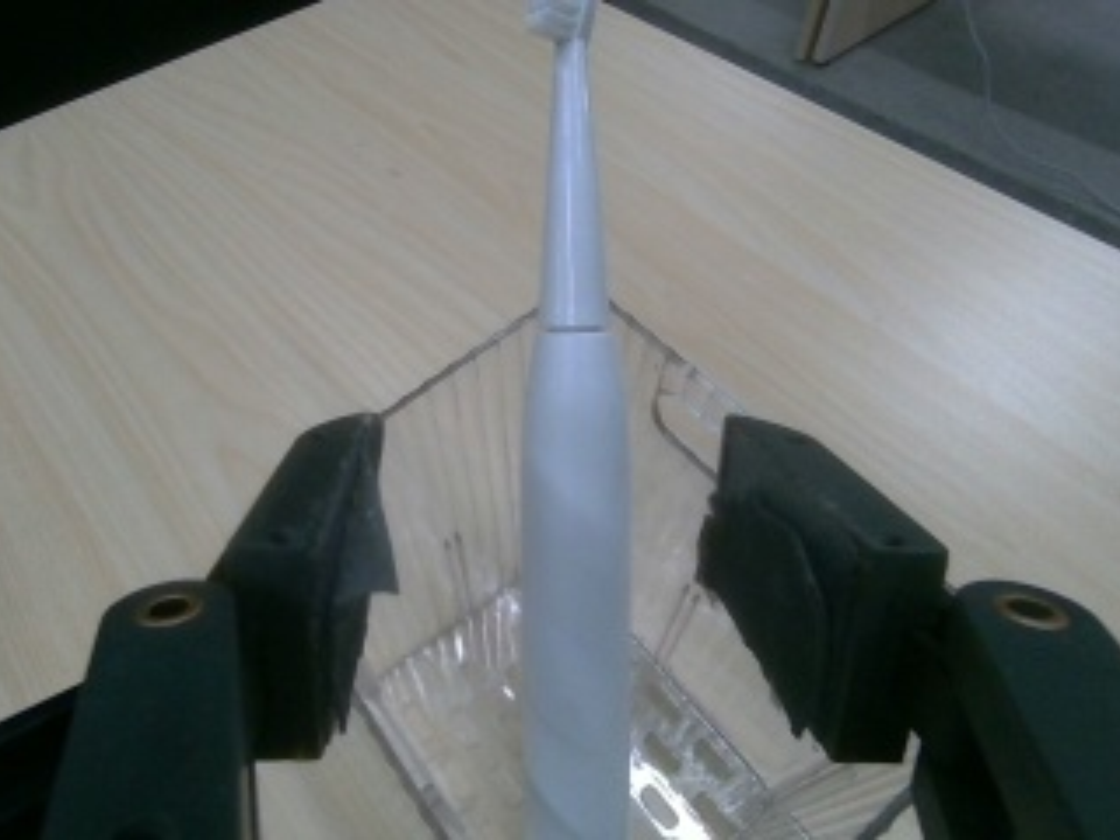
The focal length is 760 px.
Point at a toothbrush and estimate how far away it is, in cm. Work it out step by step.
Location: (575, 456)
Opposite edges: (526, 420), (624, 420)
Apparent size = 624 - 526 = 98 px
Actual size ≈ 2.0 cm
Depth = focal length · actual size / apparent size = 760 · 2.0 / 98 = 15.5 cm
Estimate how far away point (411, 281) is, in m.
0.342
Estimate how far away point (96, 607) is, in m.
0.256
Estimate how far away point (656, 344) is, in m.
0.159
